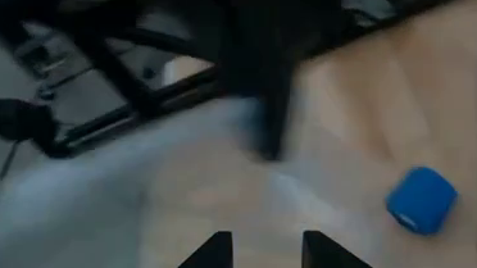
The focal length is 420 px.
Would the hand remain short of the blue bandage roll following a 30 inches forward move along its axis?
no

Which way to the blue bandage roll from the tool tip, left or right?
Right, judging by the image.

